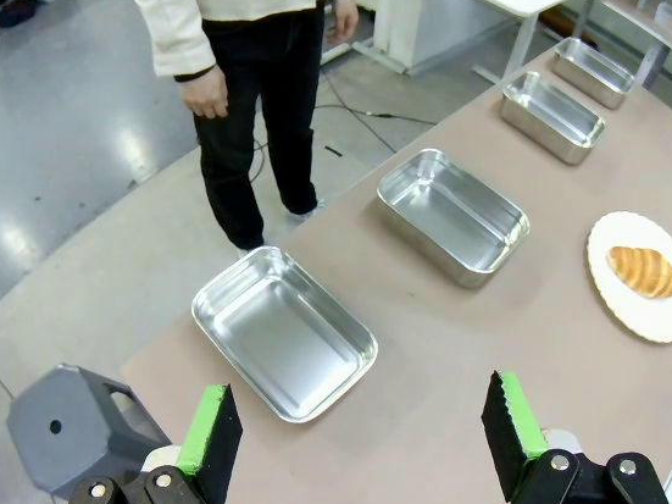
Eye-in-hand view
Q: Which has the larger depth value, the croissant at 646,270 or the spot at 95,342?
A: The spot at 95,342 is farther.
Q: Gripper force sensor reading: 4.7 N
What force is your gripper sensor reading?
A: My gripper force sensor is reading 4.7 N.
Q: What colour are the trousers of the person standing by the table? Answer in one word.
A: Black
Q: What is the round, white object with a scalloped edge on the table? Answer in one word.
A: Plate
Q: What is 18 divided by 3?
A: 18 divided by 3 is 6.
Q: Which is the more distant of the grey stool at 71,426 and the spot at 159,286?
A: The spot at 159,286 is farther.
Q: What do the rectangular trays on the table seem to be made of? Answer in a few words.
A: Shiny metal, probably stainless steel
